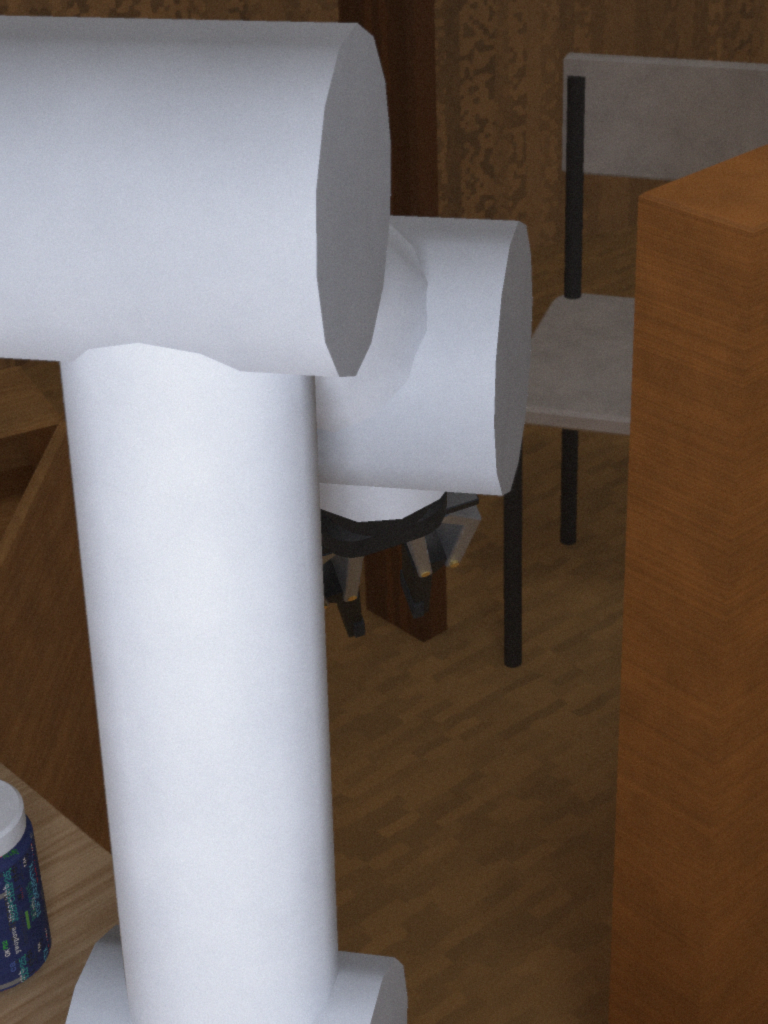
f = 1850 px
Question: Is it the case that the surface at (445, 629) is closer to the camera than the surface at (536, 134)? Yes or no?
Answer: Yes

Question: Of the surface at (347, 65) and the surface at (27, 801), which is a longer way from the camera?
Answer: surface at (27, 801)

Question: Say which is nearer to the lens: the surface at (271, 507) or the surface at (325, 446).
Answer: surface at (271, 507)

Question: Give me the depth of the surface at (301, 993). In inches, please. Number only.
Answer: 26.3

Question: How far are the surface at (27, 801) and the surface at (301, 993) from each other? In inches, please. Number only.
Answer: 19.7

